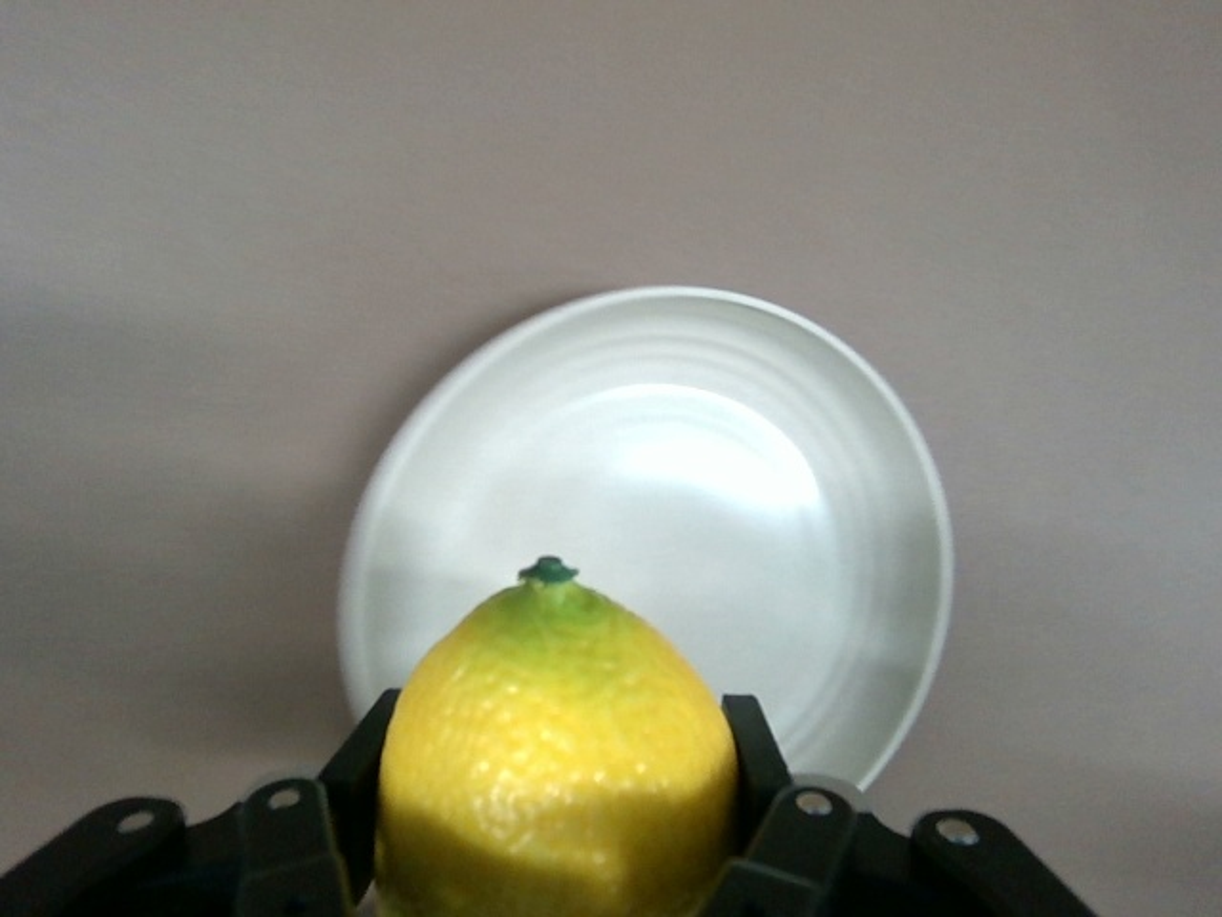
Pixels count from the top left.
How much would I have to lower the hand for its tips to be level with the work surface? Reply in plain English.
The tips are 8.1 centimeters up.
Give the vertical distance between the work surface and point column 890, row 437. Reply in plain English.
It's 2.2 centimeters up.
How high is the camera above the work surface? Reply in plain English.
It's 23.3 centimeters up.
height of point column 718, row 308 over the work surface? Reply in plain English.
It's 2.2 centimeters up.
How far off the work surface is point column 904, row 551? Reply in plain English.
Its height is 2.2 centimeters.
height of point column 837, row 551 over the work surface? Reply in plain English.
Its height is 1.9 centimeters.
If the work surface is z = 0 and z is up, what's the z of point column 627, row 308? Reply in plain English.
It's 1.9 centimeters up.
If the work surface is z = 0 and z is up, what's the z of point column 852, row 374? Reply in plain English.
It's 2.2 centimeters up.
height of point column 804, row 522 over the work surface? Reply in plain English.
It's 1.8 centimeters up.
